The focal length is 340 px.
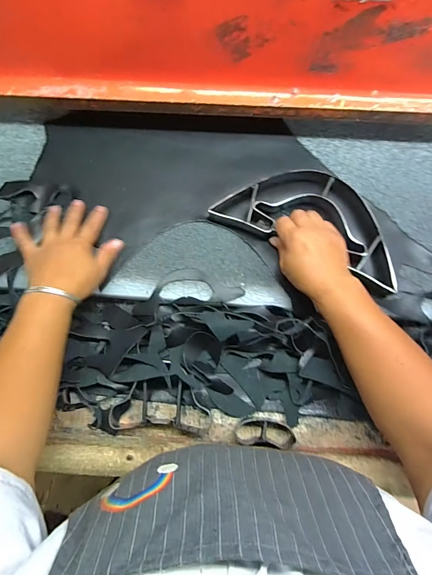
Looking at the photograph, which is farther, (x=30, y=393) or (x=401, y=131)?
(x=401, y=131)

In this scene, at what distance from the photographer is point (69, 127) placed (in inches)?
21.37

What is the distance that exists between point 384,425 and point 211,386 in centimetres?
21.3

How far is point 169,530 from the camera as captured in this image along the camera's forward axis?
0.217 metres

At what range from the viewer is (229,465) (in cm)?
27.7

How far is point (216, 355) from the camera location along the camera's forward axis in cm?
48.5

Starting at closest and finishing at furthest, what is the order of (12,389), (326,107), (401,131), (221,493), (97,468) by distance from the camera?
(221,493) < (12,389) < (97,468) < (326,107) < (401,131)

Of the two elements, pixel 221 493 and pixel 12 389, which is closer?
pixel 221 493

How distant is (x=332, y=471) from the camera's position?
27.7 cm

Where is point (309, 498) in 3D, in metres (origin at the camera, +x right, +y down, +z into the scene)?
(0.069, 0.157, 0.251)

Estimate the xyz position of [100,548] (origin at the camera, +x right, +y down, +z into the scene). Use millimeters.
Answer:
(-75, 170, 220)

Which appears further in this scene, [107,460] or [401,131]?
[401,131]

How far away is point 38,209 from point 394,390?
0.520 meters

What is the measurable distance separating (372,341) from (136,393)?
0.314 m

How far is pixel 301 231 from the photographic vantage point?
1.403ft

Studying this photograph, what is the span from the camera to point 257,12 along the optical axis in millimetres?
366

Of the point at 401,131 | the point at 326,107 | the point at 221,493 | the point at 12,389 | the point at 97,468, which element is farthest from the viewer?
the point at 401,131

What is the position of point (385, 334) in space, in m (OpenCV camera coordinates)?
(0.189, 0.053, 0.378)

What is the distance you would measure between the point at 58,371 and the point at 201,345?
0.614 ft

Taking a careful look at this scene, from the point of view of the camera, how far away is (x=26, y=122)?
543mm

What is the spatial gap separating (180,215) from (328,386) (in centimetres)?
32.4

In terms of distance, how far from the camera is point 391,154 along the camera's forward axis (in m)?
0.523
